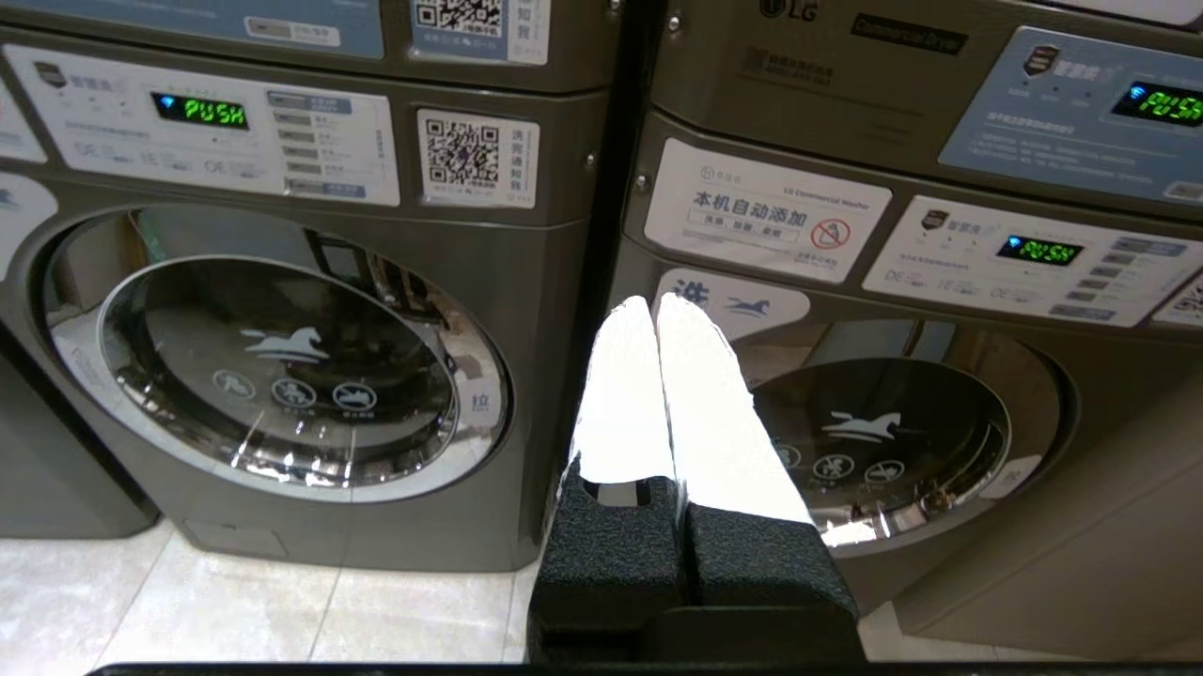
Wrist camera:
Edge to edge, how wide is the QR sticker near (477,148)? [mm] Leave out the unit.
100

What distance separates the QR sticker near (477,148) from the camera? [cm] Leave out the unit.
52.9

